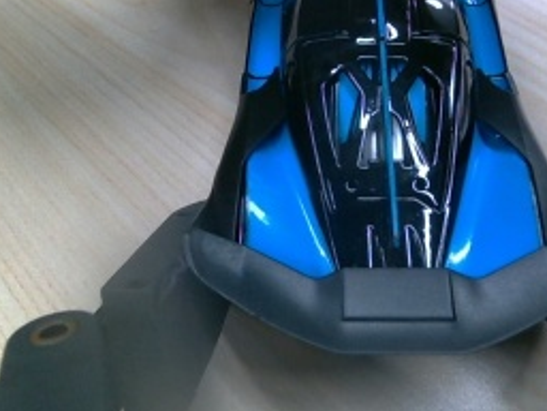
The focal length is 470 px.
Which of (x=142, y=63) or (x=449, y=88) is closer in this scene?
(x=449, y=88)

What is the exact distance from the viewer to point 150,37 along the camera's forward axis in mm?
156

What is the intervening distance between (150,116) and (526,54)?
0.114 metres

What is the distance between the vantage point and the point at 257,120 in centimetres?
8.5

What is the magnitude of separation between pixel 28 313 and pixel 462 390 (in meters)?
0.096

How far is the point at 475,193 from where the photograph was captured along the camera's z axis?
0.238ft

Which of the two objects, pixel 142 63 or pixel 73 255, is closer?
pixel 73 255

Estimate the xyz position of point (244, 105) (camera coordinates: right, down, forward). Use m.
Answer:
(-0.005, -0.019, 0.090)

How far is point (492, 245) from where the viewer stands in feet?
0.220

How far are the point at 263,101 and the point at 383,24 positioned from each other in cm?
2.7

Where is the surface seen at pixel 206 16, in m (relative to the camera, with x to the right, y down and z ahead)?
(-0.022, -0.063, 0.158)

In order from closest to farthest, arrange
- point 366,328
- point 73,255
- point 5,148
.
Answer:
1. point 366,328
2. point 73,255
3. point 5,148

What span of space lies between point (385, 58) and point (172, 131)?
7.1 cm

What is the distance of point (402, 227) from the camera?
0.233 ft

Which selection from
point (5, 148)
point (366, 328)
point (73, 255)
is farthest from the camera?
point (5, 148)

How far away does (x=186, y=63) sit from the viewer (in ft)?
0.484

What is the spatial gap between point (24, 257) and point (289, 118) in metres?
0.076

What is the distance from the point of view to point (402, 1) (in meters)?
0.088

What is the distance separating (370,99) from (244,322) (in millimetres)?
55

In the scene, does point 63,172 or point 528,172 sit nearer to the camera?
point 528,172

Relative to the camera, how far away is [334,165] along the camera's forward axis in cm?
7.8

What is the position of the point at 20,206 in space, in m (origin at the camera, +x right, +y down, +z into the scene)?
(-0.064, 0.000, 0.128)

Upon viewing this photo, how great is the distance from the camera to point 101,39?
158 millimetres
